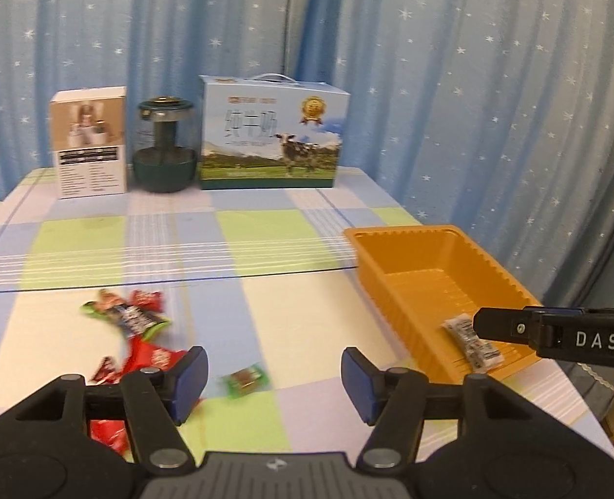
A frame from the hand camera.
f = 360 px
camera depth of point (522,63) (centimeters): 80.8
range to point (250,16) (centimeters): 66.7
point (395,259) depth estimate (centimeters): 51.9
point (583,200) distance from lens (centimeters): 91.7
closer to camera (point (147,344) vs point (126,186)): point (147,344)
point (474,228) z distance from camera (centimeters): 114.0
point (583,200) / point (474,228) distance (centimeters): 40.7
